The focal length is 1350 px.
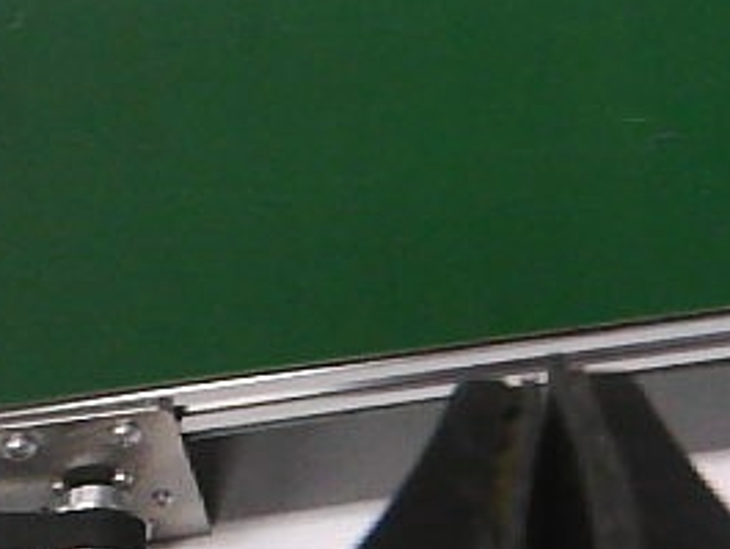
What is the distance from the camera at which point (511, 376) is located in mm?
342

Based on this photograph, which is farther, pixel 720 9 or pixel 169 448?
pixel 720 9

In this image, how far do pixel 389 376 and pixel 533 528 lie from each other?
24.5cm

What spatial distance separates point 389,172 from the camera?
371mm

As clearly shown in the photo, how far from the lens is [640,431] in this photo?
104 millimetres

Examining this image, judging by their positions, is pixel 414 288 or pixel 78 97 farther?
pixel 78 97

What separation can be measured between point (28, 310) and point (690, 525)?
28.9 cm

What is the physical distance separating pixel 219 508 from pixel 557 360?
0.370 ft

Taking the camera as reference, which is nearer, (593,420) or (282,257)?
(593,420)

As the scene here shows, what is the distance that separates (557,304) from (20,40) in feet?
0.604

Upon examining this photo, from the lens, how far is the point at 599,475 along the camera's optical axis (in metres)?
0.097

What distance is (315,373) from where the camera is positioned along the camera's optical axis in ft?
1.117

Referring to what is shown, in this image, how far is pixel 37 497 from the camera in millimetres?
361

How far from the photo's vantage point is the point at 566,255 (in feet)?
1.145

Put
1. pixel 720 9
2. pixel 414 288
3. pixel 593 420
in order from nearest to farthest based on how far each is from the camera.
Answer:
pixel 593 420, pixel 414 288, pixel 720 9

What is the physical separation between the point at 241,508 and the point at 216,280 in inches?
2.96

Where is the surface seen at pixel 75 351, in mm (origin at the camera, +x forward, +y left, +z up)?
(348, 70, -18)

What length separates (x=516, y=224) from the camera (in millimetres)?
357

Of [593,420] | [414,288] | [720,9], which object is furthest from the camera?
[720,9]

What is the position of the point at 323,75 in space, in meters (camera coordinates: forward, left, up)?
(0.394, 0.012, 0.058)

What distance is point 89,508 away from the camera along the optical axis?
13.72 inches

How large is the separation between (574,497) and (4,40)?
348 mm

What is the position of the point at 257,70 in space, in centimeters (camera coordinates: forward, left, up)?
(39.8, 3.1, 6.0)
